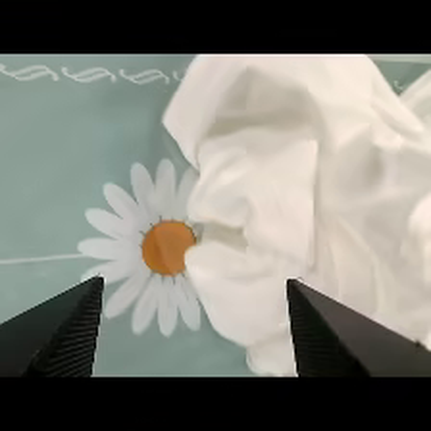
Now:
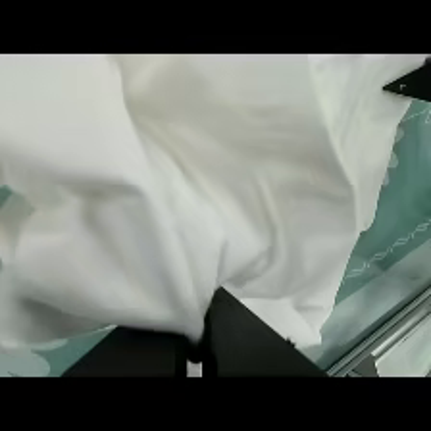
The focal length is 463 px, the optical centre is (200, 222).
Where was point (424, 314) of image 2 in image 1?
out of view
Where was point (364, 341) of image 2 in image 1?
out of view
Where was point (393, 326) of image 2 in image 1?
out of view
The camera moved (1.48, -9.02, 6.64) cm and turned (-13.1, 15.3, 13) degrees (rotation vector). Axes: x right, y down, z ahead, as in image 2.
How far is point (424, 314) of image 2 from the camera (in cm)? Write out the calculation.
Same point in image 1: out of view, so can't triangulate
Estimated depth ≈ 48.8 cm
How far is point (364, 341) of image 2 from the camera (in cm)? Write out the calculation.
Same point in image 1: out of view, so can't triangulate
Estimated depth ≈ 43.8 cm
